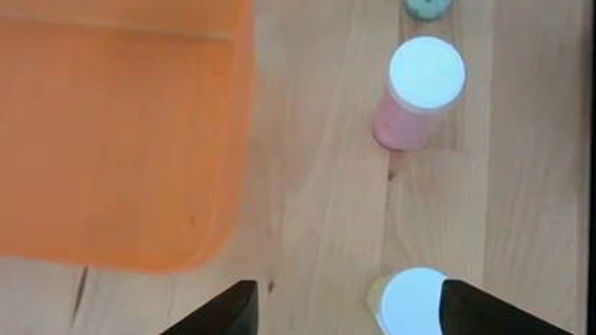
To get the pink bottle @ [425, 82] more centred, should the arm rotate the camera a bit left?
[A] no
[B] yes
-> [A]
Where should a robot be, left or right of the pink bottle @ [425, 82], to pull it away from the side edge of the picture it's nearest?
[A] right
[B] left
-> [B]
